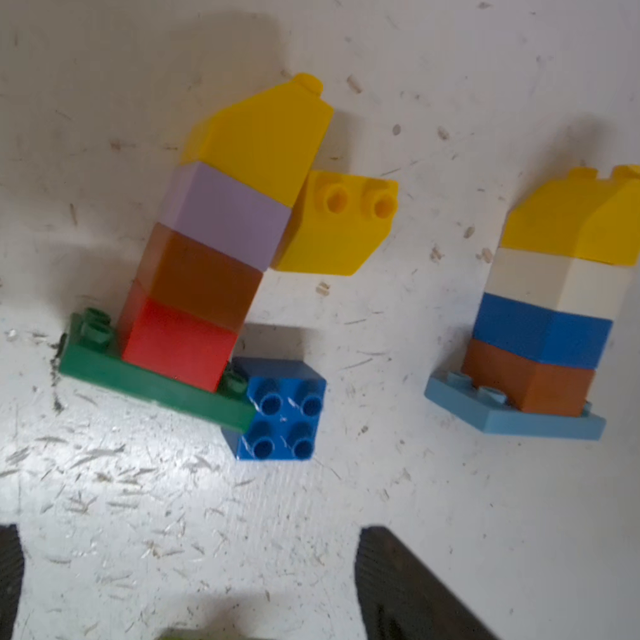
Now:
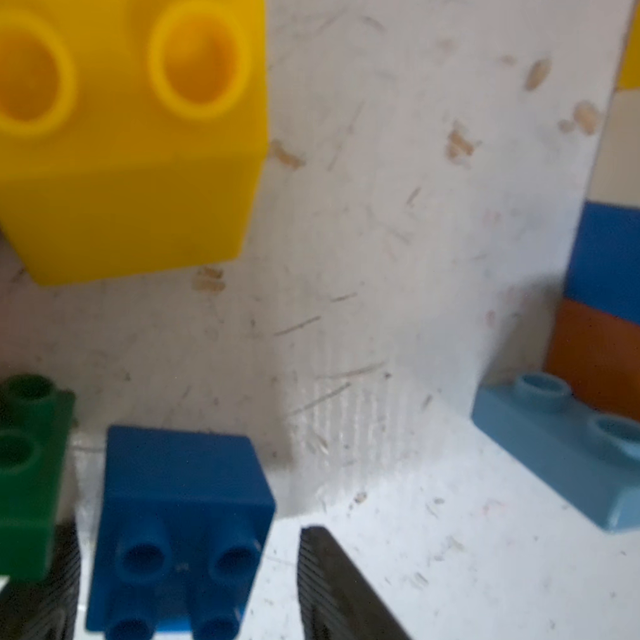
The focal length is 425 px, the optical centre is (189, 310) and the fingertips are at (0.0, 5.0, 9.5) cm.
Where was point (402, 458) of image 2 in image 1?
[389, 410]
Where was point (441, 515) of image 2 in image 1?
[402, 452]
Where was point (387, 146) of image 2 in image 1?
[407, 247]
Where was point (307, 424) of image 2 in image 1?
[348, 377]
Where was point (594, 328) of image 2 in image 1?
[483, 351]
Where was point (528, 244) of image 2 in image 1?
[459, 307]
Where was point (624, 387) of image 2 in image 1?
[494, 377]
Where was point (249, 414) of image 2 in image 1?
[323, 363]
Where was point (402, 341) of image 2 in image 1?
[398, 342]
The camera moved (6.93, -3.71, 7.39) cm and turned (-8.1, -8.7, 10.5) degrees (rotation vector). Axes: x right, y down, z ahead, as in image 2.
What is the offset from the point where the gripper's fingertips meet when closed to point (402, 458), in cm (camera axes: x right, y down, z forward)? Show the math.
In image 1: (389, 410)
Lens distortion: small
Without the rotation = (389, 410) rotated by (8.1, 8.7, -10.5) degrees = (481, 308)
Parallax in y = 308 - 458 = -150 px
Pixels from centre = 308 - 310 = -2 px
Depth = (focal length * move down - pixels from centre * move ahead) / parallax = (425 * (-3.71) - (-2) * 7.39) / (-150) = (-1576.75 - (-14.78)) / (-150) = -1561.97 / (-150) = 10.4 cm
Right of the camera ~ 5.2 cm
Down from the camera ~ 3.4 cm
Offset = (right, down, depth) - fingertips = (5.2, 3.4, 10.4) - (0.0, 5.0, 9.5) = (5.2, -1.6, 0.9) cm
Between the fingers? no
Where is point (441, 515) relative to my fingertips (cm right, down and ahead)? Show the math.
In image 1: (402, 452)
Lens distortion: small
Without the rotation = (402, 452) rotated by (8.1, 8.7, -10.5) degrees = (500, 349)
Parallax in y = 349 - 515 = -166 px
Pixels from centre = 349 - 310 = 39 px
Depth = (focal length * move down - pixels from centre * move ahead) / parallax = (425 * (-3.71) - 39 * 7.39) / (-166) = (-1576.75 - 288.21) / (-166) = -1864.96 / (-166) = 11.2 cm
Right of the camera ~ 6.6 cm
Down from the camera ~ 5.1 cm
Offset = (right, down, depth) - fingertips = (6.6, 5.1, 11.2) - (0.0, 5.0, 9.5) = (6.6, 0.1, 1.7) cm
Between the fingers? no
